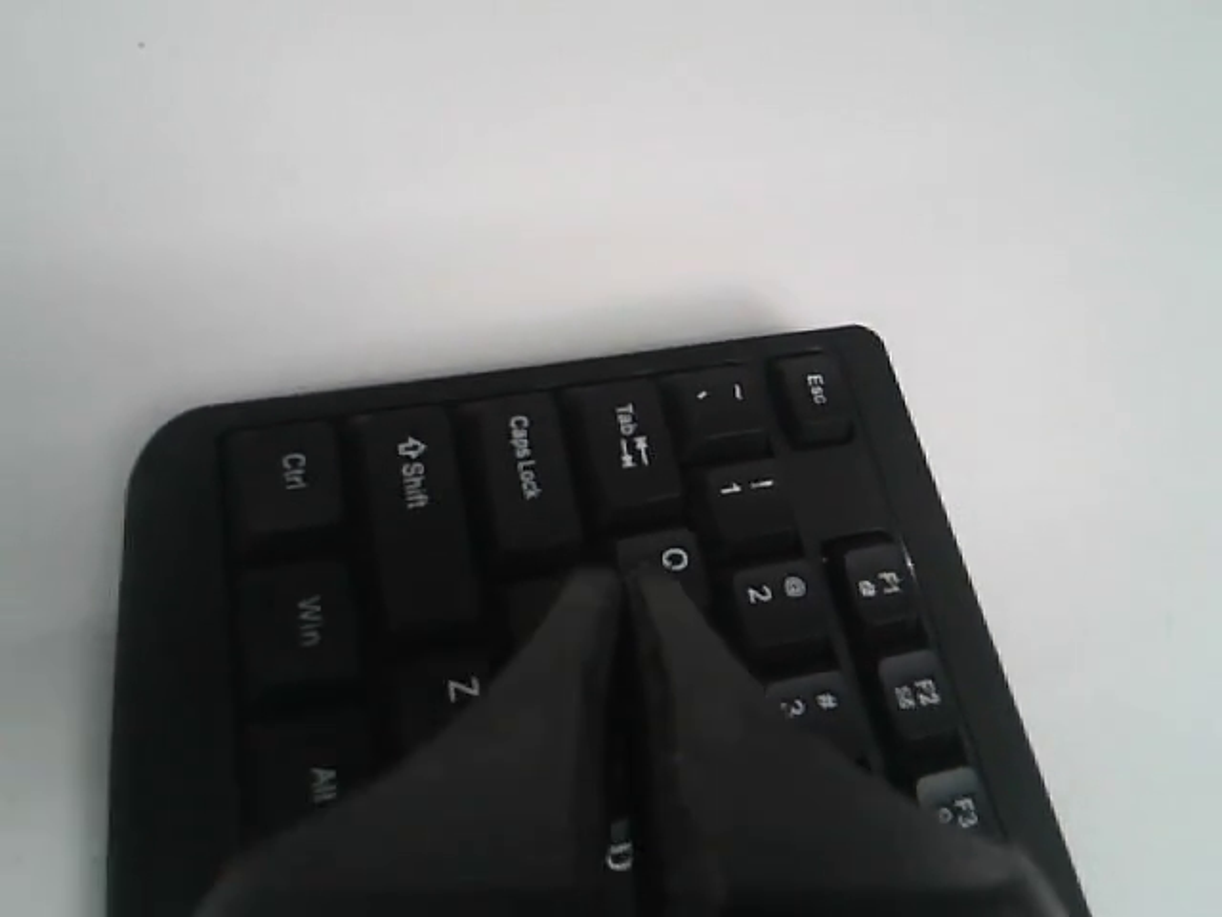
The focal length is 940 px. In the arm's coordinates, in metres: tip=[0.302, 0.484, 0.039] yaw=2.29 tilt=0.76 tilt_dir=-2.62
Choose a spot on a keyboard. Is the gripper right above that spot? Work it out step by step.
Keyboard: pixel (346, 554)
Where the gripper would land: (562, 714)
Error right in the picture: about -0.038 m
Error up in the picture: about 0.022 m
Picture right, in the arm's axes = (cos(yaw), sin(yaw)) = (cos(2.29), sin(2.29)) = (-0.659, 0.752)
Picture up, in the arm's axes = (-sin(yaw), cos(yaw)) = (-0.752, -0.659)
Move = error right * picture right + error up * picture up = -0.038 * (-0.659, 0.752) + 0.022 * (-0.752, -0.659) = (0.008, -0.043) m
Goal = tip + move = (0.302, 0.484) + (0.008, -0.043) = (0.310, 0.441) m
Length of the move = sqrt(0.008^2 + (-0.043)^2) = 0.044 m
Lined up (within 0.02 m)? 0.044 >= 0.02, so no
